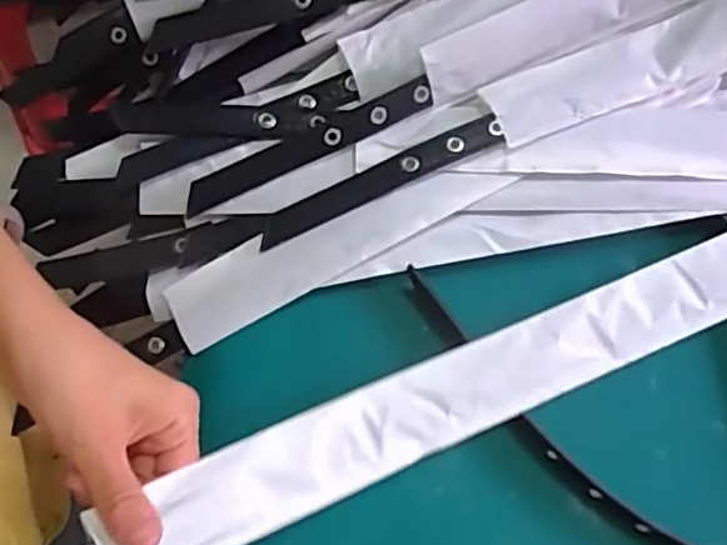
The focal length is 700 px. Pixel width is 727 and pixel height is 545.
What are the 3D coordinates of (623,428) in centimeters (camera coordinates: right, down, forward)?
(14.3, 8.7, 40.2)

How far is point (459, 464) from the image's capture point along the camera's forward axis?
393 mm

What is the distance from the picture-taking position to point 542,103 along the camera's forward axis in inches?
17.01

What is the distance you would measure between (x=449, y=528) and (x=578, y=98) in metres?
0.262

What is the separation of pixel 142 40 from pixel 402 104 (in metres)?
0.172

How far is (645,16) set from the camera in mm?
457

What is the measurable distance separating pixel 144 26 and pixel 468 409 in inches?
12.10

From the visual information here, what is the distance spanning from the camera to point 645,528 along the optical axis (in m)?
0.377

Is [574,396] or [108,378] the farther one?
[574,396]

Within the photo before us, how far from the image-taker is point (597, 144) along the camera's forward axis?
0.433 metres

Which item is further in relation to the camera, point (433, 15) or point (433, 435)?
point (433, 15)

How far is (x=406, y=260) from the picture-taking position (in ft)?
1.371

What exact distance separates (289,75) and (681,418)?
0.308 metres

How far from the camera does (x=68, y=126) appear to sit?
482 millimetres

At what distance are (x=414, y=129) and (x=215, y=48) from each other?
0.472ft

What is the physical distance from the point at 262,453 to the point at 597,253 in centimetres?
23.9

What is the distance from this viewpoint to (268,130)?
16.68 inches

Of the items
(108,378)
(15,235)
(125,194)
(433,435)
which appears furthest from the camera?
(125,194)

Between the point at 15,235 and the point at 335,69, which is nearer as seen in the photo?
the point at 15,235

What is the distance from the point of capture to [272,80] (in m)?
0.440

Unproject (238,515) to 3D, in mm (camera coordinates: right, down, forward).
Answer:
(-59, 112, 316)

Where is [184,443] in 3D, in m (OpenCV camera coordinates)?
(-0.084, 0.079, 0.317)

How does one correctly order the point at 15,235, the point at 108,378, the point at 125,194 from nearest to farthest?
the point at 108,378, the point at 15,235, the point at 125,194
